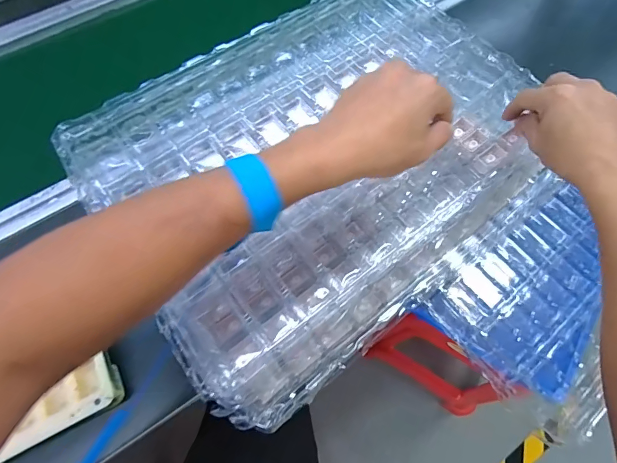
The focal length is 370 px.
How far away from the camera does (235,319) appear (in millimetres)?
423

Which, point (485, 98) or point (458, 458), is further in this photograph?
point (458, 458)

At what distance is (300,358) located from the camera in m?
0.387

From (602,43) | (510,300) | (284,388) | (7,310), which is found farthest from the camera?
(602,43)

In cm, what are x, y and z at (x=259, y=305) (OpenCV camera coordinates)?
(-5.5, 8.5, 42.9)

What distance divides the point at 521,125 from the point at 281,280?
1.063 ft

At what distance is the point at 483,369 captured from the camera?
1.794ft

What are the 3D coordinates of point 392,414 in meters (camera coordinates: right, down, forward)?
(0.243, 0.523, 1.062)

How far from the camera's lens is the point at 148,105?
0.455 metres

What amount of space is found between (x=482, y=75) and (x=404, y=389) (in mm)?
907

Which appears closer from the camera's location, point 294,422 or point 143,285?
point 143,285

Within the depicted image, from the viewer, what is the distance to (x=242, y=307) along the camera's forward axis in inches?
16.73

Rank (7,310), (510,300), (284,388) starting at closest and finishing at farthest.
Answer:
(7,310) → (284,388) → (510,300)

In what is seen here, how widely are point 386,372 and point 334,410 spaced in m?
0.182

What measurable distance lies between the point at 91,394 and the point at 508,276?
0.598 metres

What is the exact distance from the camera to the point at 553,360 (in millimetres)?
546

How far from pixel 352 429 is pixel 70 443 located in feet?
2.686

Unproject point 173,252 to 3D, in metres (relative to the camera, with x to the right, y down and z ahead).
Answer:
(-0.076, 0.011, 0.213)

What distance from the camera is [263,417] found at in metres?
0.365

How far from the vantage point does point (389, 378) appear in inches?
42.63

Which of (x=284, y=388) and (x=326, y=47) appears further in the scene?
(x=326, y=47)

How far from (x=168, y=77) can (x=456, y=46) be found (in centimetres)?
37.8

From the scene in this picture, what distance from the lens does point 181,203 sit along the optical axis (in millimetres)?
220
